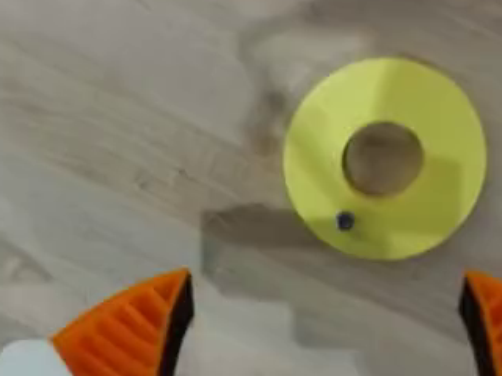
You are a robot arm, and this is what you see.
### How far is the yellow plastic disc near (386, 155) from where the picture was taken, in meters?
about 0.264 meters

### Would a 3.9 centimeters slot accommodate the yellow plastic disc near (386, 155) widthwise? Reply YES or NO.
NO

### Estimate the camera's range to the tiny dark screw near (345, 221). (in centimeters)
about 26.2 centimeters

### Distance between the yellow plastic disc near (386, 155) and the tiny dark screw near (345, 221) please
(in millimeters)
about 36 millimeters

